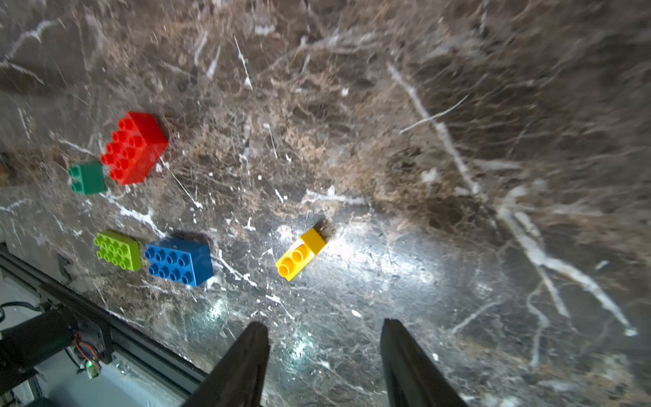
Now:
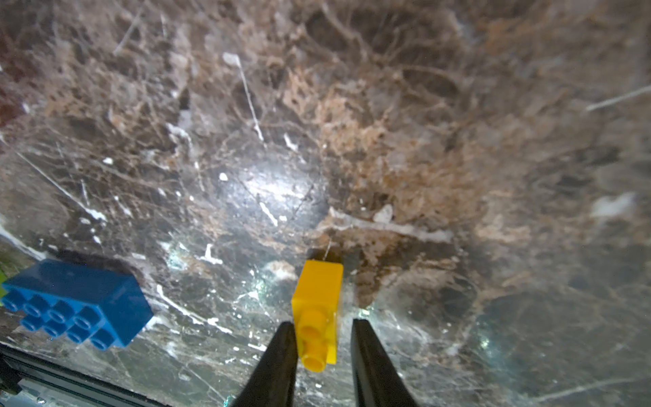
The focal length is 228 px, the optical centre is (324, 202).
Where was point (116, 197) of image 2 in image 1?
[210, 193]
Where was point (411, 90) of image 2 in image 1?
[332, 131]
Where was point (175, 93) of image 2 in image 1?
[244, 140]
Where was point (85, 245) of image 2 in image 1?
[188, 225]
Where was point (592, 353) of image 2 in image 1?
[464, 279]
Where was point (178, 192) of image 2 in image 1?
[239, 188]
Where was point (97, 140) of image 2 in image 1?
[208, 164]
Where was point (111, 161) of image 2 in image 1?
[212, 174]
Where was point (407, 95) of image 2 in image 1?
[331, 133]
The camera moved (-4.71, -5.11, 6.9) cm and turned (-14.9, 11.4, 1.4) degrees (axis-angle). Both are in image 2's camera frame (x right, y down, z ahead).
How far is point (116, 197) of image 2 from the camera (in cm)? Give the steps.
Same point in image 1: (210, 193)
Lens distortion: small
Without the rotation = (210, 193) rotated by (14.9, -11.4, -1.4) degrees = (137, 130)
Shift in y = 130 - 197 = -67 px
Pixels from centre = 130 - 202 = -72 px
Depth = (focal length · move down - pixels from centre · move ahead) / shift = (228 · (-5.11) - (-72) · 6.9) / (-67) = (-1165.08 - (-496.8)) / (-67) = -668.28 / (-67) = 10.0 cm
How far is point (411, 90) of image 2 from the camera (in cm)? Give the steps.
Same point in image 1: (332, 131)
Lens distortion: small, but non-square pixels can throw off triangulation
Estimated depth ≈ 6.1 cm
